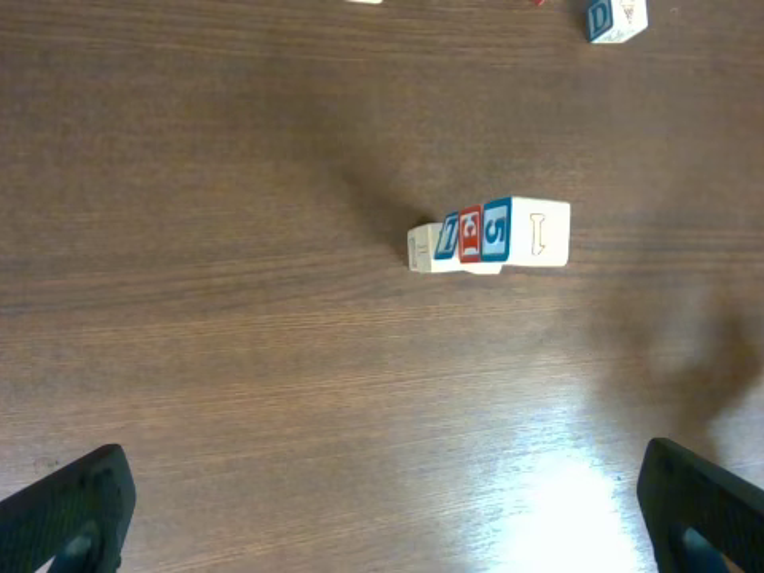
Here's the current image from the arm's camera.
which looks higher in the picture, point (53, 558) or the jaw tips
In the picture, the jaw tips appear higher than point (53, 558).

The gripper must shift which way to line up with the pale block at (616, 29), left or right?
Right for the pale block at (616, 29).

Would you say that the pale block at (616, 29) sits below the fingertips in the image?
No.

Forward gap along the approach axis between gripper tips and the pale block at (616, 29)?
About 14.3 inches, forward only.

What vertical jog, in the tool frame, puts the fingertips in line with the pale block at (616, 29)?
The gripper should go 3.0 inches up.

